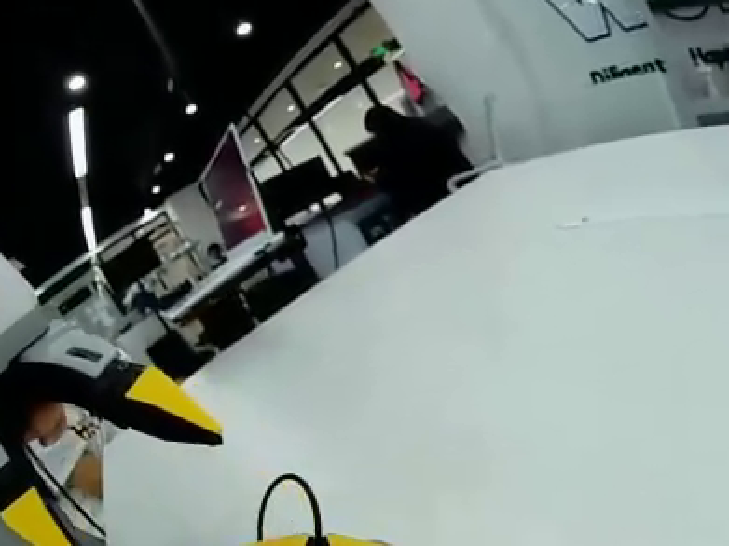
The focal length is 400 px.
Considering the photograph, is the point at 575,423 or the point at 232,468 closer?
the point at 575,423

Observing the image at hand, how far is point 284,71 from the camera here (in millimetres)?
3516

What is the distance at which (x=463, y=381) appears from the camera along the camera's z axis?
0.853 feet

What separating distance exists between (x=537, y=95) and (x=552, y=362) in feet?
6.619

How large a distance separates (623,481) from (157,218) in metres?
4.852

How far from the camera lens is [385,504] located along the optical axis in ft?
0.599

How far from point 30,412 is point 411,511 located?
226mm

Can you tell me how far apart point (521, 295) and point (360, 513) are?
23.7 centimetres

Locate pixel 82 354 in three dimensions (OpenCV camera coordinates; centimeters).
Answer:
(-13.7, 3.6, 15.4)

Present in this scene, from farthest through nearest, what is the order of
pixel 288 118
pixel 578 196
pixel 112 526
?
pixel 288 118, pixel 578 196, pixel 112 526

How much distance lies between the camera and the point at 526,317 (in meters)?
0.297

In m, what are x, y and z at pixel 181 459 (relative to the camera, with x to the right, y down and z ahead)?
(-0.179, 0.180, 0.325)

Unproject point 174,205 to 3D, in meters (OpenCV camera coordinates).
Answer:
(-2.330, -0.911, 4.476)

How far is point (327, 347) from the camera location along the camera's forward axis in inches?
16.92

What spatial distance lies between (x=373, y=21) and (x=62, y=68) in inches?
91.81

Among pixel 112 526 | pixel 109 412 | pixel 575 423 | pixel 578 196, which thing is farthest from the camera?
pixel 578 196

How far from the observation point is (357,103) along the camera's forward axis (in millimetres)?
3332

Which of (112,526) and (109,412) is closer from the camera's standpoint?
(109,412)

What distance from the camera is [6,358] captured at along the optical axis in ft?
0.450

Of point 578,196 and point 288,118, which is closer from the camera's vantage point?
point 578,196

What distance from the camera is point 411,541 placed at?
152 mm

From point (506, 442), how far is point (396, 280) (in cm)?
37.0

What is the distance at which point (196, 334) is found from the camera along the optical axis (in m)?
3.510
